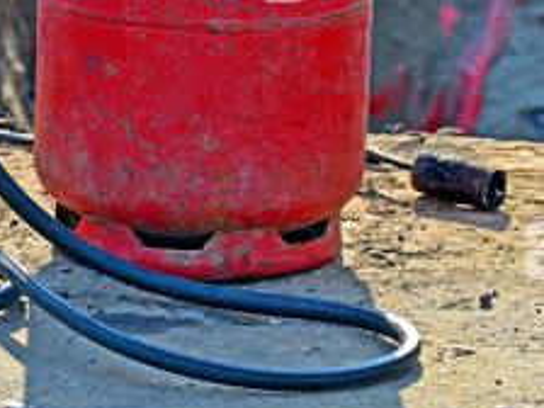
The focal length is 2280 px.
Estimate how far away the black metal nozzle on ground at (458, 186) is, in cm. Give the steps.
Endpoints: (409, 170), (506, 194)
True size: about 26.0 cm
Apparent size = sqrt((506 - 409)^2 + (194 - 170)^2) = 100 px
Distance = focal length * true size / apparent size = 2280 * 26.0 / 100 = 592.8 cm
